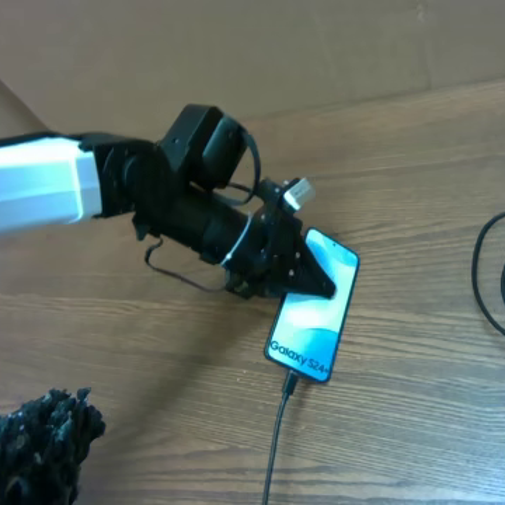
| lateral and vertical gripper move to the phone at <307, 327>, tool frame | left 0.6 cm and down 19.8 cm |
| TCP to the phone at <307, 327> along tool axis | 32.6 cm |
